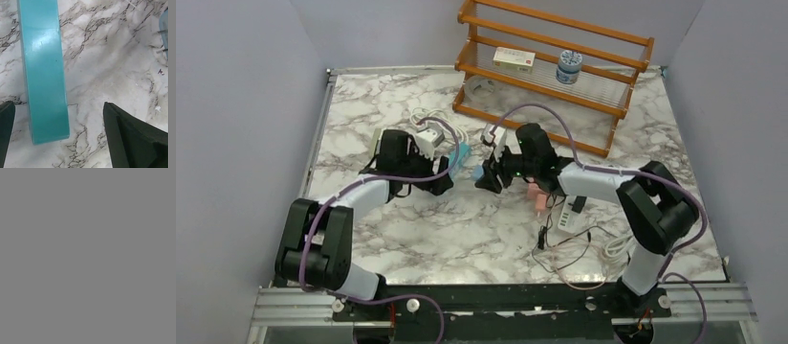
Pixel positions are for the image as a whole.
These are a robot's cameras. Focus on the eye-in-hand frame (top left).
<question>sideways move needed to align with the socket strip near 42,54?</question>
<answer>0.5 in left.</answer>
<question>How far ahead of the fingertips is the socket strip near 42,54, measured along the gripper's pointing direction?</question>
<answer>1.2 in.</answer>
